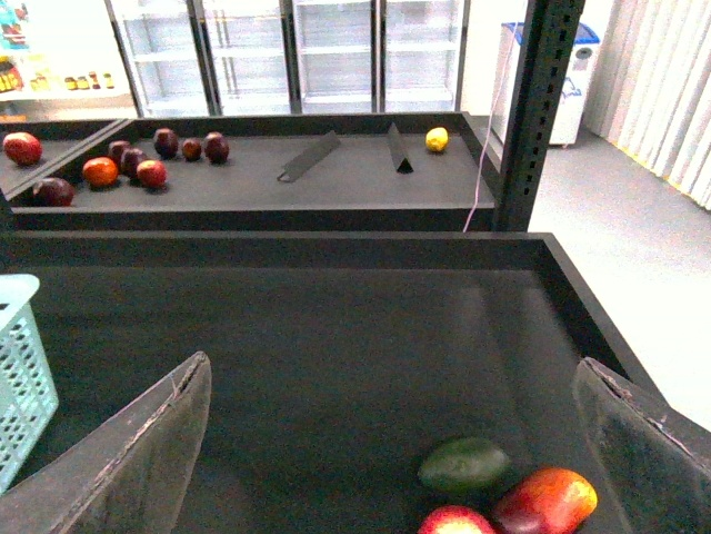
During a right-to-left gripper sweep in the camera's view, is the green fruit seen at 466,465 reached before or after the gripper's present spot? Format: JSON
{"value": "before"}
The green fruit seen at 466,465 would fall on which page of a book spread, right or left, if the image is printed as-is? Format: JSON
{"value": "right"}
